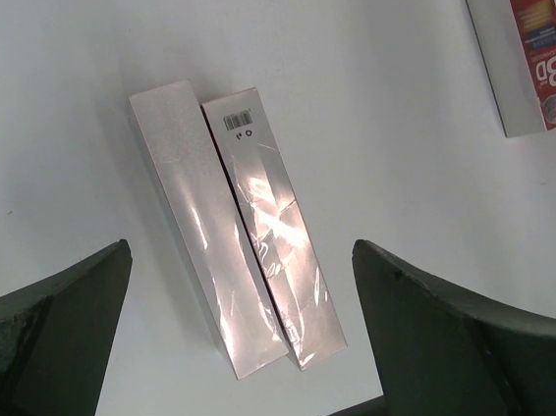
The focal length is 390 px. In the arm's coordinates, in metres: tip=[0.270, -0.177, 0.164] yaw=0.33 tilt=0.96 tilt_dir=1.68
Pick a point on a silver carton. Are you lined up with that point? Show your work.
Silver carton: at (193, 221)
Going straight down, the gripper lands at: (196, 239)
Gap right in the picture: about -0.001 m
Gap up in the picture: about 0.012 m
Picture right, in the arm's axes = (cos(yaw), sin(yaw)) = (cos(0.33), sin(0.33)) = (0.946, 0.324)
Picture up, in the arm's axes = (-sin(yaw), cos(yaw)) = (-0.324, 0.946)
Move = gap right * picture right + gap up * picture up = -0.001 * (0.946, 0.324) + 0.012 * (-0.324, 0.946) = (-0.005, 0.011) m
Target = tip + move = (0.270, -0.177) + (-0.005, 0.011) = (0.265, -0.166) m
Distance to move = sqrt((-0.005)^2 + 0.011^2) = 0.012 m
Lined up (within 0.02 m)? 0.012 < 0.02, so yes
